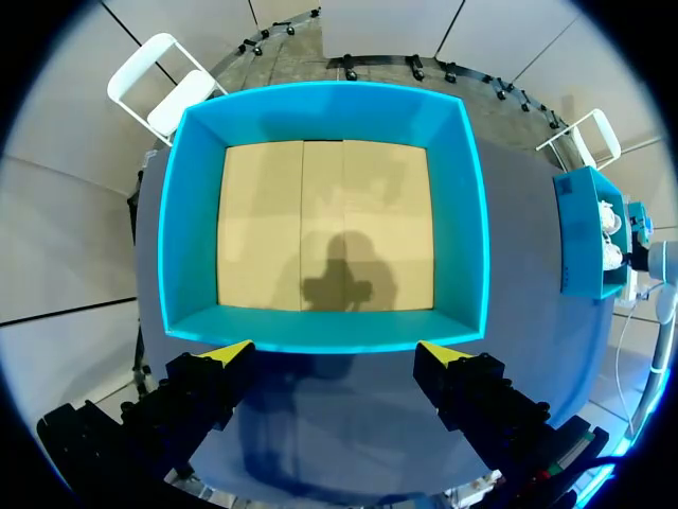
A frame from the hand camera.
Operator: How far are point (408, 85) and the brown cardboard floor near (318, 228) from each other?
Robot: The distance is about 148.2 cm.
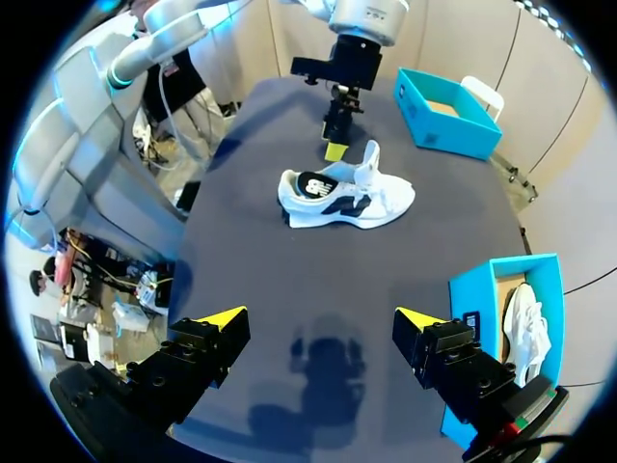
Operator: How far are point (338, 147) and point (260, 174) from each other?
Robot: The distance is about 28.2 cm.
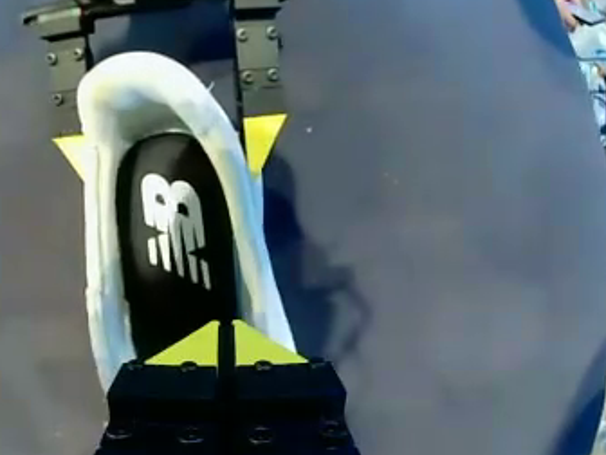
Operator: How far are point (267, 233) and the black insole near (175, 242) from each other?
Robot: The distance is about 7.0 cm.
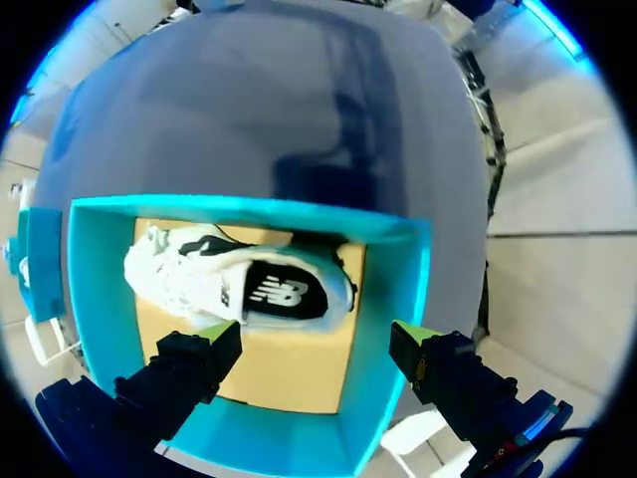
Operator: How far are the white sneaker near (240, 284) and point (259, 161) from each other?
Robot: The distance is about 18.0 cm.
